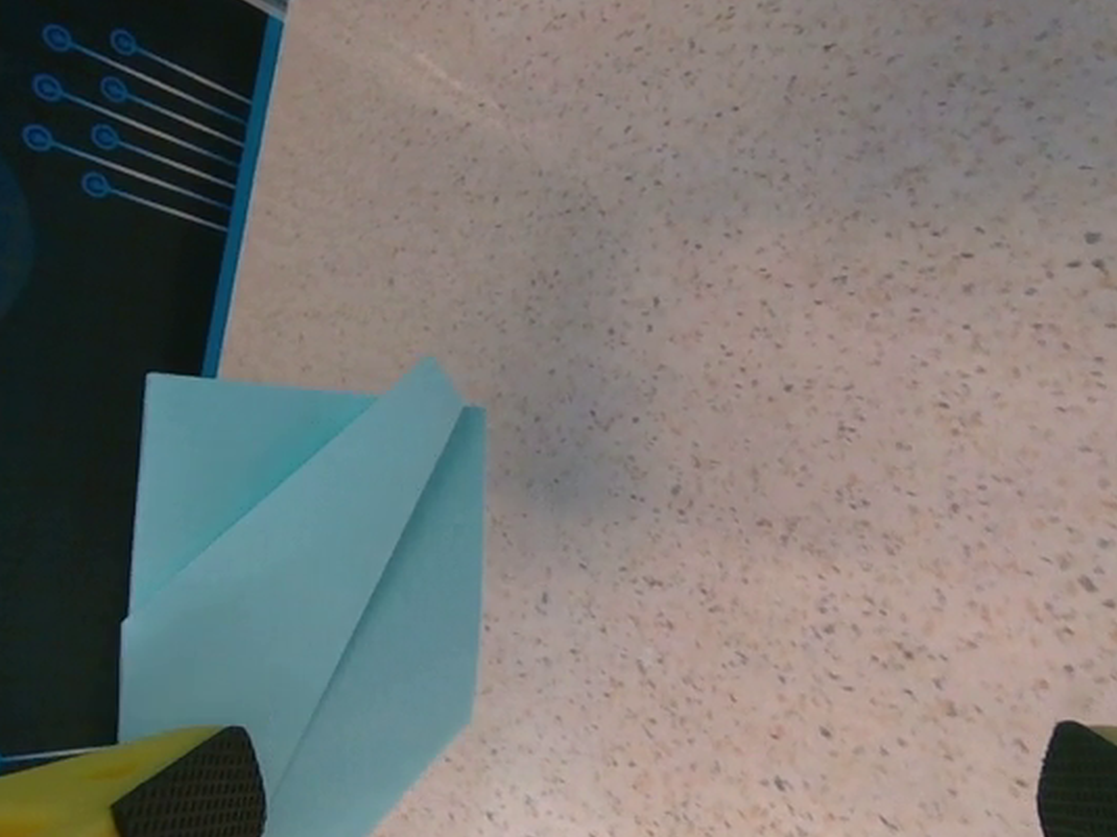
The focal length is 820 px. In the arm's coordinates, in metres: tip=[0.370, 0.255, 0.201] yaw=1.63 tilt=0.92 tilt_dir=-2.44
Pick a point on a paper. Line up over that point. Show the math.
Paper: at (310, 552)
Going straight down, the gripper lands at: (1052, 694)
Gap right in the picture ≈ -0.126 m
Gap up in the picture ≈ 0.038 m
Picture right, in the arm's axes = (cos(yaw), sin(yaw)) = (cos(1.63), sin(1.63)) = (-0.059, 0.998)
Picture up, in the arm's axes = (-sin(yaw), cos(yaw)) = (-0.998, -0.059)
Move = gap right × picture right + gap up × picture up = -0.126 × (-0.059, 0.998) + 0.038 × (-0.998, -0.059) = (-0.030, -0.128) m
Target = tip + move = (0.370, 0.255) + (-0.030, -0.128) = (0.340, 0.127) m
Distance to move = √((-0.030)² + (-0.128)²) = 0.131 m
Lined up before the move (within 0.02 m)? 0.131 ≥ 0.02, so no
